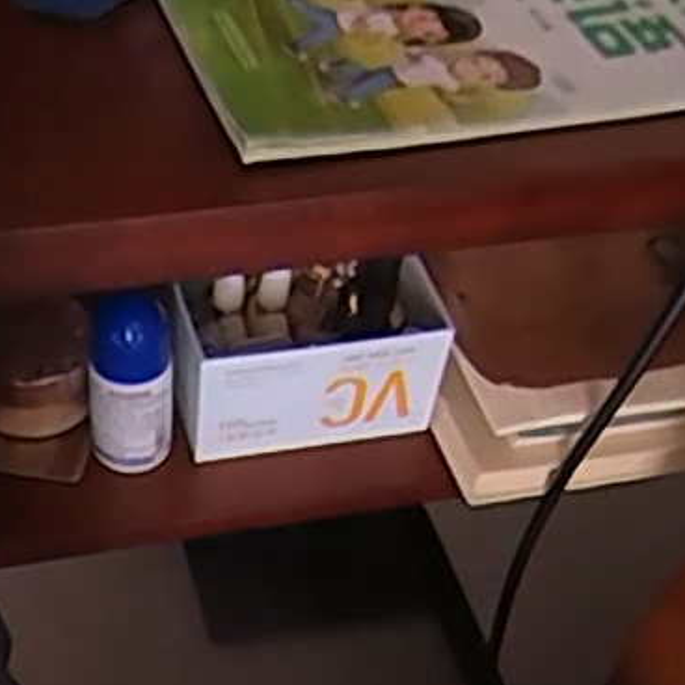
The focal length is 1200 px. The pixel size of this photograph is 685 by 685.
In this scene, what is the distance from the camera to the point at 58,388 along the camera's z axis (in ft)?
1.939

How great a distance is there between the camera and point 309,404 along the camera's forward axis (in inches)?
23.62

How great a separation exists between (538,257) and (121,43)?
0.821ft

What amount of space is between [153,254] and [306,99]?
8.6 cm

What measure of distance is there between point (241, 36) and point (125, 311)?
0.127 metres

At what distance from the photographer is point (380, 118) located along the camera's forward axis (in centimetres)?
49.0

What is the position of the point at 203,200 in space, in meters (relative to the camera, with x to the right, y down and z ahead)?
(-0.053, -0.052, 0.456)

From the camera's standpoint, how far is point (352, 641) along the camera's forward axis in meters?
1.316

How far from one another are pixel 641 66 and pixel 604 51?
0.021 m

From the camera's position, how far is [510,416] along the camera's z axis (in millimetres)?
572

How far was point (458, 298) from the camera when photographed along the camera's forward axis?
0.636 metres

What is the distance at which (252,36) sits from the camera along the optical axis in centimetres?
52.9

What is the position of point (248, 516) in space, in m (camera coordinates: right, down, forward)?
(-0.049, 0.091, 0.622)

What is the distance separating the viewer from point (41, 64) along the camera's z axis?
51.3cm

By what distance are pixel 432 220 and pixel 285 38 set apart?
11.1 cm

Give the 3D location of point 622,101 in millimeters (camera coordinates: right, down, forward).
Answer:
(110, -94, 519)

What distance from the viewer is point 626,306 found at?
623mm

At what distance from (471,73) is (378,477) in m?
0.217
